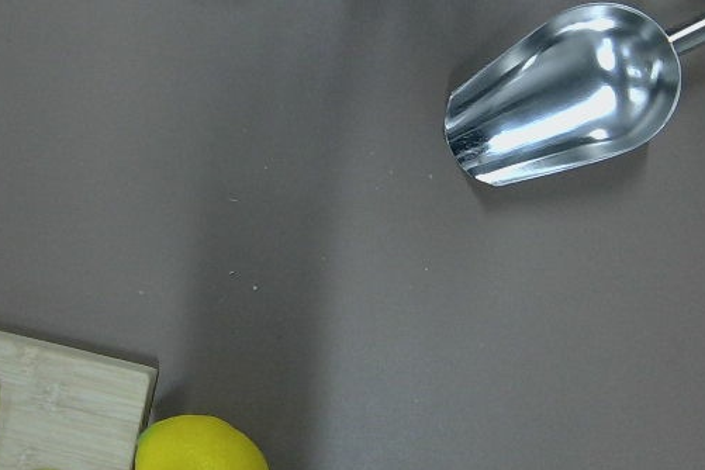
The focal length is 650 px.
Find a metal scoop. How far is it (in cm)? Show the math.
Pixel: (584, 90)
Edges: (604, 3), (644, 142)
Size in the image = √((644 − 604)² + (142 − 3)²) = 145 px
Real size ≈ 9.1 cm
Depth = focal length × real size / size in the image = 650 × 9.1 / 145 = 40.8 cm
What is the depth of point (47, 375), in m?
0.43
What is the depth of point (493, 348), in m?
0.43
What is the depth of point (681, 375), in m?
0.42
